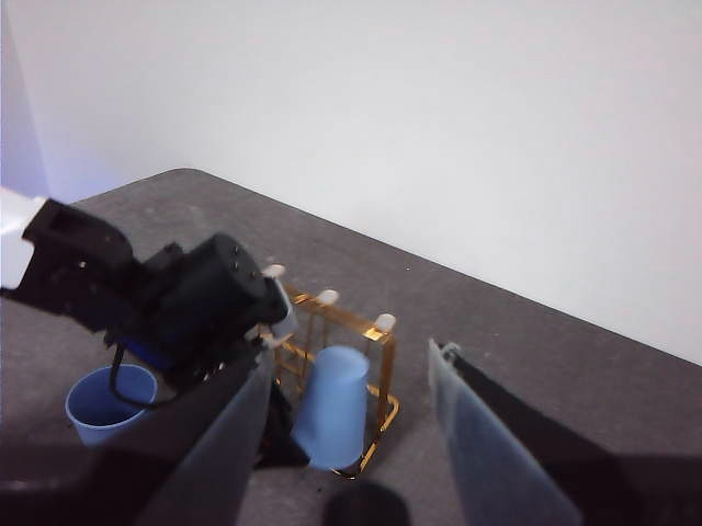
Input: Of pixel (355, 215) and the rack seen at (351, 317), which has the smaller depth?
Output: rack seen at (351, 317)
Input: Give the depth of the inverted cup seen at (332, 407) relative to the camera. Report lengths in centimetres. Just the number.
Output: 49.9
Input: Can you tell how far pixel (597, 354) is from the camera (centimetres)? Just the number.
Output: 78.1
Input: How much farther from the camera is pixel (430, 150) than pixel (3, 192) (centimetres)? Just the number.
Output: 51.8
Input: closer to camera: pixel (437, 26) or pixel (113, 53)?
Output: pixel (437, 26)
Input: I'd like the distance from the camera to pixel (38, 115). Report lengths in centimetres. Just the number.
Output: 136.0
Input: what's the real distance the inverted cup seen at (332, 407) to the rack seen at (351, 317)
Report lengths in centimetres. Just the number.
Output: 9.4
